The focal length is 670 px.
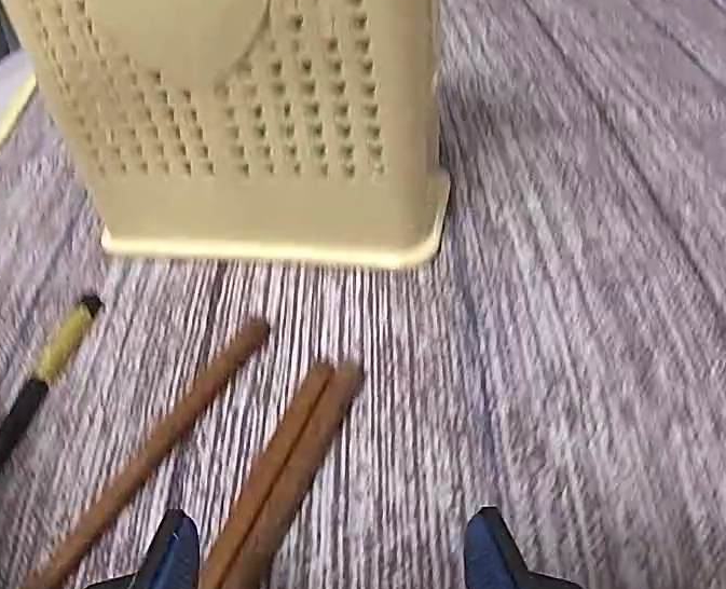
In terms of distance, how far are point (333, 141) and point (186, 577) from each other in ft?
0.453

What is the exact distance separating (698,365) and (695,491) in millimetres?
45

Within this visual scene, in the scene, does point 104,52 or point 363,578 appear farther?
point 104,52

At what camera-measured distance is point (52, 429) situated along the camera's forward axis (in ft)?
0.621

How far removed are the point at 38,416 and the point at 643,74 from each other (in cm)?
33.4

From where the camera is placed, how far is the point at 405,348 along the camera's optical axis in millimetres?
200

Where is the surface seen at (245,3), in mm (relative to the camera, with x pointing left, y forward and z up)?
(31, 169, 80)

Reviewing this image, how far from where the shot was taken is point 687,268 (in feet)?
0.701

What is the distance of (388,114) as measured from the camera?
189mm

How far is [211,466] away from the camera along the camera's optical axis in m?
0.175

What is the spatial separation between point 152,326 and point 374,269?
0.078m

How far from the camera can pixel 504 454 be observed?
0.555 ft

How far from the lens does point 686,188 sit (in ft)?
0.821

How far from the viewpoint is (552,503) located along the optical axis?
156 millimetres

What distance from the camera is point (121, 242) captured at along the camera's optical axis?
0.825 ft

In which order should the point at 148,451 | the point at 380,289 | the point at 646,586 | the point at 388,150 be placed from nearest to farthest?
the point at 646,586 < the point at 148,451 < the point at 388,150 < the point at 380,289

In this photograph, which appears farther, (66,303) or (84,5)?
(66,303)

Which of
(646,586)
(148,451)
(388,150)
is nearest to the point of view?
(646,586)

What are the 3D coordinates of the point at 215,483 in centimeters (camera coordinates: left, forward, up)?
(4.0, 17.0, -5.1)

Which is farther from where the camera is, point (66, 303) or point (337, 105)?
point (66, 303)

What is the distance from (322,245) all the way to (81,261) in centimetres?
10.2

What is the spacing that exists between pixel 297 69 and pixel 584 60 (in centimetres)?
22.7

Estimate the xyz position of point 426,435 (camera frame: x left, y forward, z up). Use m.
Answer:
(-0.017, 0.176, -0.038)
